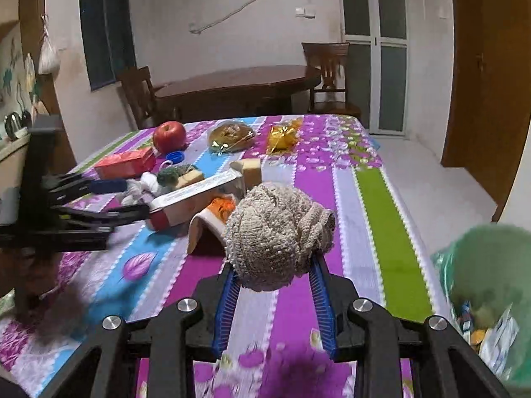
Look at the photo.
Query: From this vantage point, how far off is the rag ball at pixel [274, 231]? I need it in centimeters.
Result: approximately 10 cm
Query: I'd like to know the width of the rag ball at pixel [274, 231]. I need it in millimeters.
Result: approximately 48 mm
